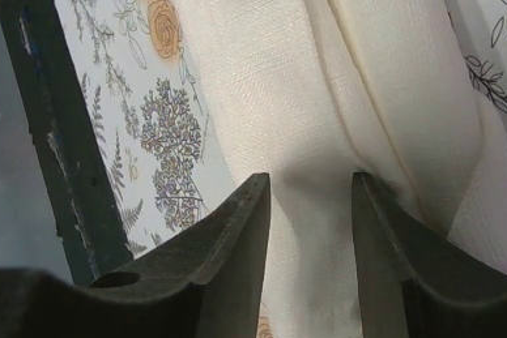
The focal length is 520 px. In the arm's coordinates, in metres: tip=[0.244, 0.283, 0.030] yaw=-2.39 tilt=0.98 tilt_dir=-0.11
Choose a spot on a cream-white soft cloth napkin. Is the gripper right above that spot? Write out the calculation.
Cream-white soft cloth napkin: pixel (319, 35)
Where the gripper would land: (325, 181)
Offset right in the image ≈ 0.000 m
Offset up in the image ≈ 0.044 m
Image right, in the arm's axes = (cos(yaw), sin(yaw)) = (cos(-2.39), sin(-2.39)) = (-0.731, -0.683)
Image up, in the arm's axes = (-sin(yaw), cos(yaw)) = (0.683, -0.731)
Move = offset right × image right + offset up × image up = 0.000 × (-0.731, -0.683) + 0.044 × (0.683, -0.731) = (0.030, -0.032) m
Goal = tip + move = (0.244, 0.283) + (0.030, -0.032) = (0.274, 0.251) m
Length of the move = √(0.030² + (-0.032)²) = 0.044 m
Lined up (within 0.02 m)? 0.044 ≥ 0.02, so no
